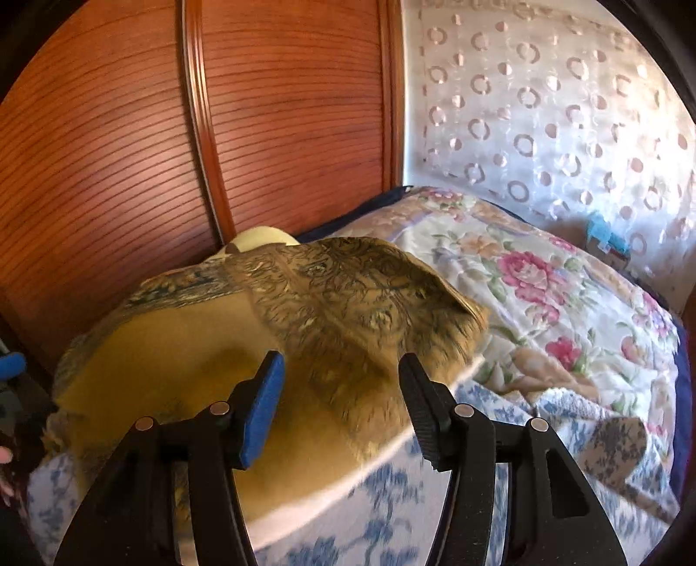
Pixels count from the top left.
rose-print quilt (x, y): (544, 283)
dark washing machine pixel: Dark washing machine not found.
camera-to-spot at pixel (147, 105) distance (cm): 36.7
